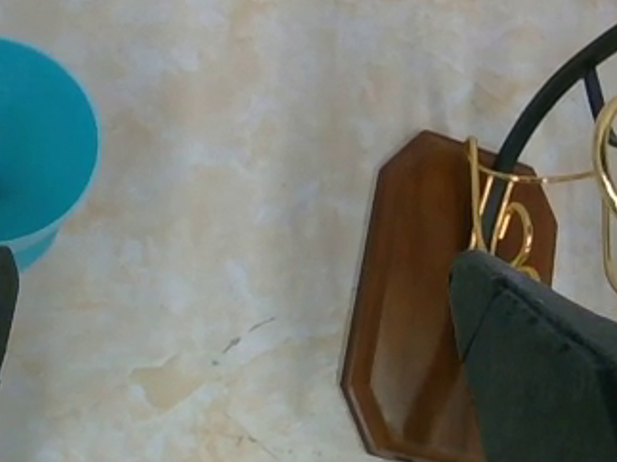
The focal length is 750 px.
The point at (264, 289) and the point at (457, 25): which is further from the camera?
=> the point at (457, 25)
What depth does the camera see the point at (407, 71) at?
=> 53.4 centimetres
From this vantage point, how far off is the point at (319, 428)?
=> 47.0 centimetres
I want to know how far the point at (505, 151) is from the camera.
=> 49.3 centimetres
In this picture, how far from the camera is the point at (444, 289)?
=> 49.9 centimetres
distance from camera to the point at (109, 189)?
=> 44.2 centimetres
